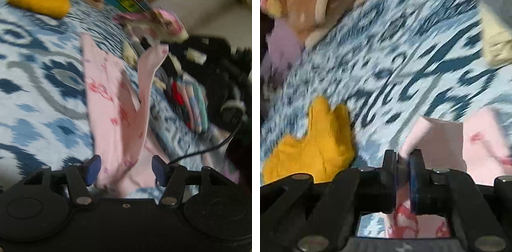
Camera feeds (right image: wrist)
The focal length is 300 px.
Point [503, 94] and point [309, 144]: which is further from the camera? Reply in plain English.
Point [309, 144].

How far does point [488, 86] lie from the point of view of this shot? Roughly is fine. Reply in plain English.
14 in from the camera.

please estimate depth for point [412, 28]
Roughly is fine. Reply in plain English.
23 in or so.

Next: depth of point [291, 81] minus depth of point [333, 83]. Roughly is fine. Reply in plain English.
14 in farther.

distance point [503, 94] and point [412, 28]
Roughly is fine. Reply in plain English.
Straight line: 13 in.

